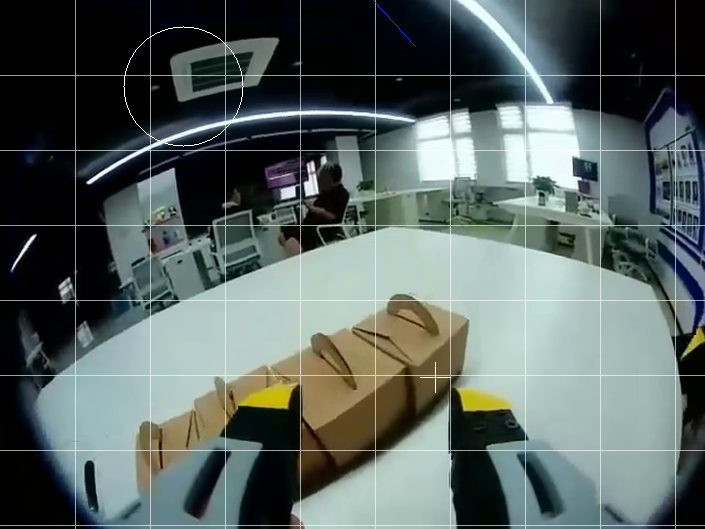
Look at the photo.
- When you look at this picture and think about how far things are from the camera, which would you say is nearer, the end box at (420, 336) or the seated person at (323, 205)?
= end box
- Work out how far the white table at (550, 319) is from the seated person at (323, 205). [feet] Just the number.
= 7.3
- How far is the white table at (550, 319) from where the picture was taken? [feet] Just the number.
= 1.1
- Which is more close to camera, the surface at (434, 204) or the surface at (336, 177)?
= surface at (336, 177)
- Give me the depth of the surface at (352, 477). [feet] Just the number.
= 0.5
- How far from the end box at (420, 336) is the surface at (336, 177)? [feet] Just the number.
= 7.4
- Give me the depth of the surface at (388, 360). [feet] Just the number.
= 0.7
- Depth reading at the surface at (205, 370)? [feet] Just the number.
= 1.1
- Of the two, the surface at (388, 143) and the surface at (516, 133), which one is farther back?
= surface at (388, 143)
